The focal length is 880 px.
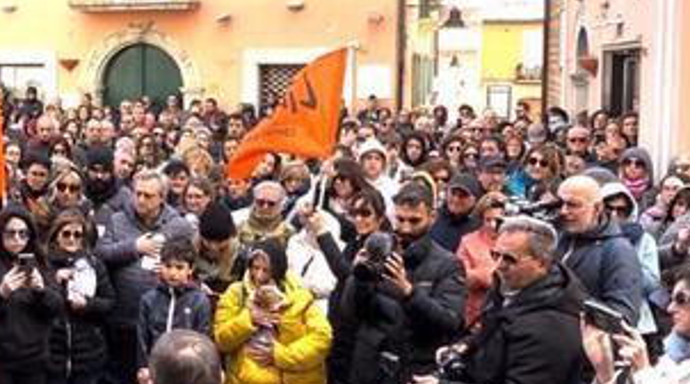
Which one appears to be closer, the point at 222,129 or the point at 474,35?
the point at 222,129

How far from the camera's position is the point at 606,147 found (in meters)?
9.84

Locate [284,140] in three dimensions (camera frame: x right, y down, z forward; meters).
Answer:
(-0.46, -0.39, 6.62)

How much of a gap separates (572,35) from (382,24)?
3.30 m

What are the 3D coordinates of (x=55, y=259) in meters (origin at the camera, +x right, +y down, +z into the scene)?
(-1.70, 0.41, 5.05)

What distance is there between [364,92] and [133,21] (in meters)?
4.94

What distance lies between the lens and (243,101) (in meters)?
17.3

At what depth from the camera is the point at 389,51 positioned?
16.8 m

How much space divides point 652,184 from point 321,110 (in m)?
3.55

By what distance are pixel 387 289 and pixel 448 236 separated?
1930 mm

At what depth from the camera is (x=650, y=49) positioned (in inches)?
379

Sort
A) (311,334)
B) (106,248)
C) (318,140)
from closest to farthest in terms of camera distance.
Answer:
(311,334) < (106,248) < (318,140)

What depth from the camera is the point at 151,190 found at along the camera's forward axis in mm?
5752

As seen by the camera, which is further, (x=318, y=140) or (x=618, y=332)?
(x=318, y=140)

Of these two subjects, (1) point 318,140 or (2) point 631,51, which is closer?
(1) point 318,140

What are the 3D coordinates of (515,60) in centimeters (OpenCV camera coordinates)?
(856, -692, 4780)

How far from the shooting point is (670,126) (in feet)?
29.4

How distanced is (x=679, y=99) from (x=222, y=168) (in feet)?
13.9

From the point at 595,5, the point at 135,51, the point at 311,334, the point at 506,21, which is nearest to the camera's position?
the point at 311,334

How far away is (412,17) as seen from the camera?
1883 centimetres

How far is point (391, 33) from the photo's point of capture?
16.8 meters

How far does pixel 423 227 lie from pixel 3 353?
2.31 meters

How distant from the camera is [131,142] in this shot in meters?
9.33
